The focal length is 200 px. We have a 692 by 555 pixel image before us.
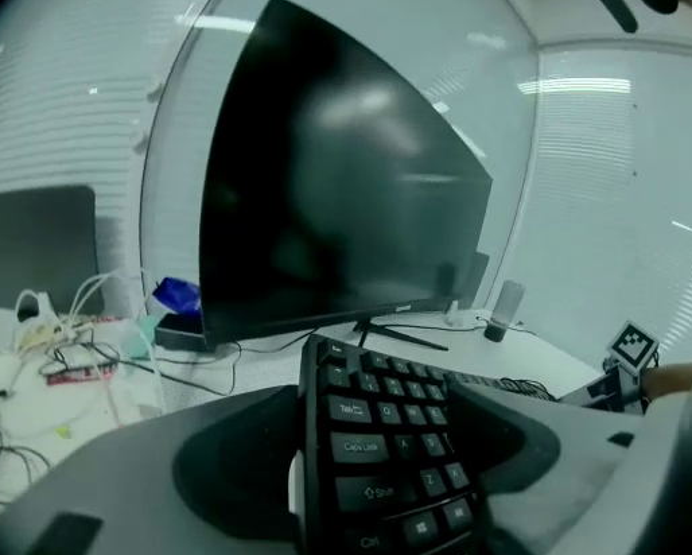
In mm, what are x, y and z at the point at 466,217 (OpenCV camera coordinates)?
(285, -149, 428)

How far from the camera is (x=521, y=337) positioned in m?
0.594

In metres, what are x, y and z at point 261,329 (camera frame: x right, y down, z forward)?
(-0.094, 0.057, 0.218)

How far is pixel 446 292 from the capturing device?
46.9 centimetres

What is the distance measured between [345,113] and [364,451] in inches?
11.24

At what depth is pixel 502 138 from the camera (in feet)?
1.892

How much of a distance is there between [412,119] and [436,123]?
68 millimetres

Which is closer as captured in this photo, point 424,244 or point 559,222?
point 424,244

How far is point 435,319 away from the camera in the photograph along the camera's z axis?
1.999 feet

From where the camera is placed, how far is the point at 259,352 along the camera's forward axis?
1.123 feet

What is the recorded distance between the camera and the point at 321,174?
0.207 meters

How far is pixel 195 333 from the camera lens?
0.252 metres

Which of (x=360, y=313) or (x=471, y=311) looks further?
(x=471, y=311)

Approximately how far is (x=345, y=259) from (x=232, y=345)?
26.4 centimetres

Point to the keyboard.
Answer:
(389,470)

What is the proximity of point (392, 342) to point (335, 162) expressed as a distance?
377 millimetres

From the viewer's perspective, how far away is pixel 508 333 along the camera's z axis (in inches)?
24.03

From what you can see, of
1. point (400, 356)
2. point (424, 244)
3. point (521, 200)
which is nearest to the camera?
point (424, 244)
